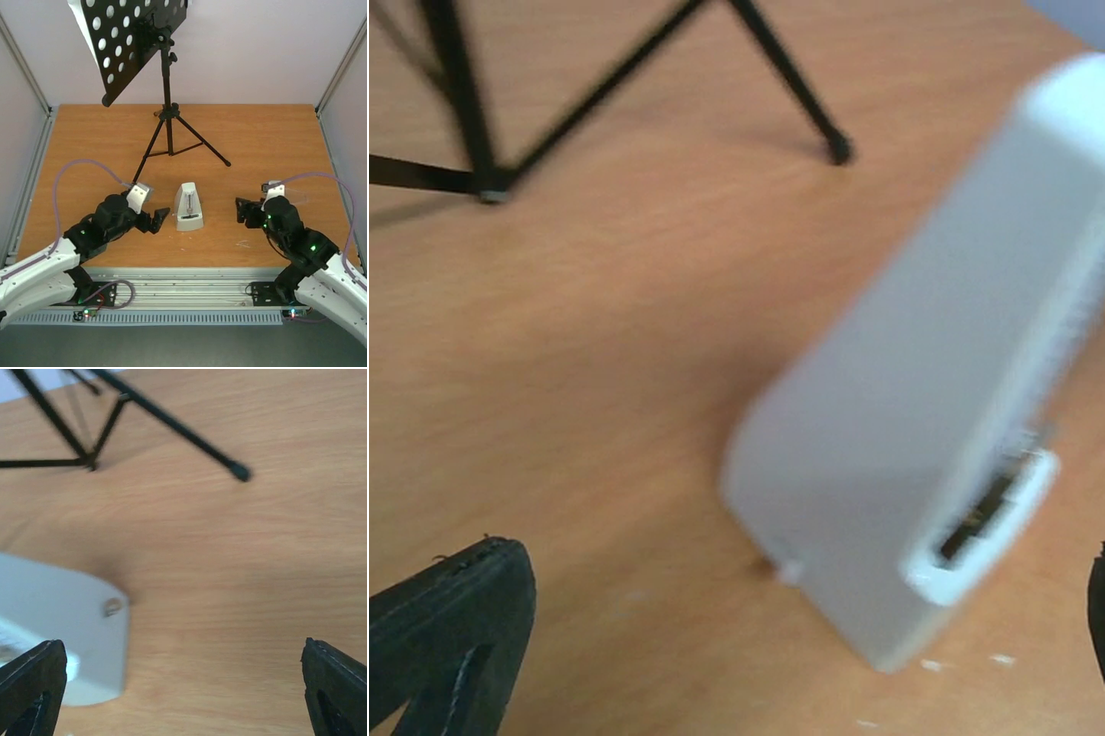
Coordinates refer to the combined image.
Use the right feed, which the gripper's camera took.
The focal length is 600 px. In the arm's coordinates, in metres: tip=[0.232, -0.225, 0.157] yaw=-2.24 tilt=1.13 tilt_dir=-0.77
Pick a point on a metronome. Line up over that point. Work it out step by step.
Metronome: pixel (966, 368)
Going straight down, the gripper lands at: (722, 714)
Error right in the picture ≈ 0.039 m
Error up in the picture ≈ 0.054 m
Picture right, in the arm's axes = (cos(yaw), sin(yaw)) = (cos(-2.24), sin(-2.24)) = (-0.620, -0.784)
Picture up, in the arm's axes = (-sin(yaw), cos(yaw)) = (0.784, -0.620)
Move = error right × picture right + error up × picture up = 0.039 × (-0.620, -0.784) + 0.054 × (0.784, -0.620) = (0.018, -0.064) m
Goal = tip + move = (0.232, -0.225) + (0.018, -0.064) = (0.250, -0.289) m
Distance to move = √(0.018² + (-0.064)²) = 0.066 m
Lined up to begin with (within 0.02 m)? 0.066 ≥ 0.02, so no
